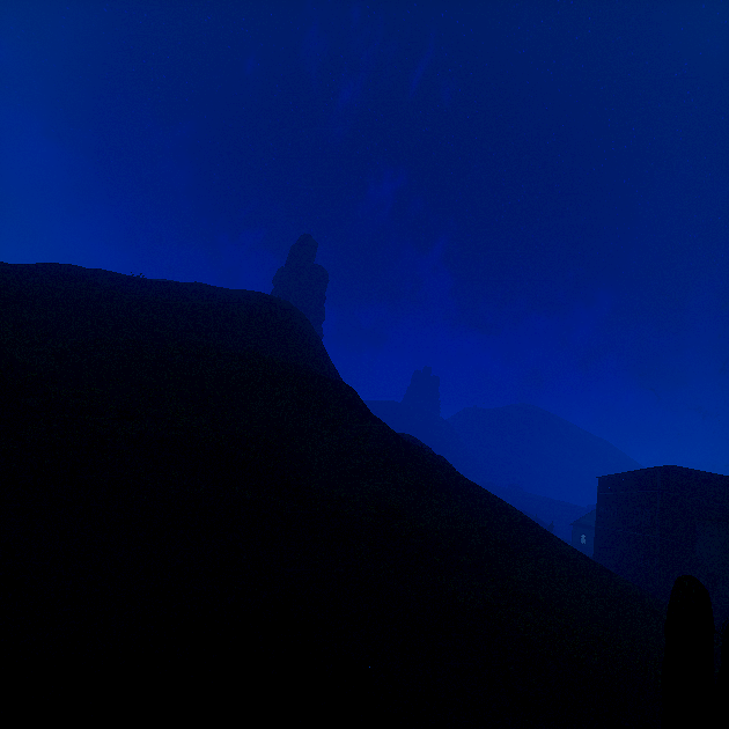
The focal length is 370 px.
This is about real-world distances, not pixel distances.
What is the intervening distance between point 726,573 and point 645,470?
1101 cm

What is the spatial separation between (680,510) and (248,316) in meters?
44.5

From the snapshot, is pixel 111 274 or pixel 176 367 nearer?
pixel 176 367

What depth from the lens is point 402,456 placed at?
1095 inches

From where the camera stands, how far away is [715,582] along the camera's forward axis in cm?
2786

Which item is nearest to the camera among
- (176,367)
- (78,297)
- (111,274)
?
(176,367)

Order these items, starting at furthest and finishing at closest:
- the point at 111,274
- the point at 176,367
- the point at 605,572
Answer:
the point at 111,274, the point at 605,572, the point at 176,367

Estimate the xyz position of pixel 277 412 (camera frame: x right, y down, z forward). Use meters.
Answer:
(-5.31, 2.92, 22.39)

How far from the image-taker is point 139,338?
25.1 m

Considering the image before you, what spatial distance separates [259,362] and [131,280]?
23.9m

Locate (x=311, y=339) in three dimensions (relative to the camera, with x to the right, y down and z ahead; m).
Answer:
(-6.46, -3.01, 45.14)

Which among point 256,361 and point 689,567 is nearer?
point 256,361

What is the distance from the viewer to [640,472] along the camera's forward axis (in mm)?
37726

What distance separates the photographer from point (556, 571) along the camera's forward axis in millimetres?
21437

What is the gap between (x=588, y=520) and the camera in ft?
248

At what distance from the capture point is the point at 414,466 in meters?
27.3

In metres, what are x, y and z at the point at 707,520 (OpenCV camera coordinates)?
(27.19, 12.36, 29.44)

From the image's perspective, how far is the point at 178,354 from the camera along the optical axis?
79.1 ft

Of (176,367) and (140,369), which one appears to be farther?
(176,367)

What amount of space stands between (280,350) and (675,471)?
3868 cm

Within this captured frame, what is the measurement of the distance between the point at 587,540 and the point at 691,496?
5024 cm

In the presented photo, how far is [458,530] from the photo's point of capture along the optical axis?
20.8 meters

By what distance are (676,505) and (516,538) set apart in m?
19.9
